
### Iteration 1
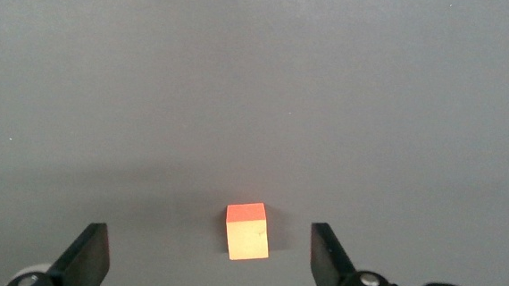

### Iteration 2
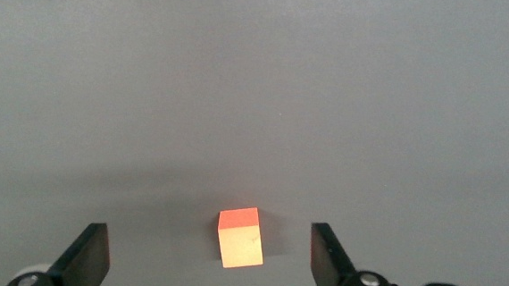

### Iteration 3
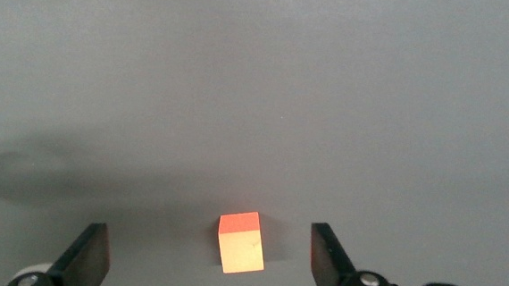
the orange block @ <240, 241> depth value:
20 inches
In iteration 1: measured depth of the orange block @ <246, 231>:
21 inches
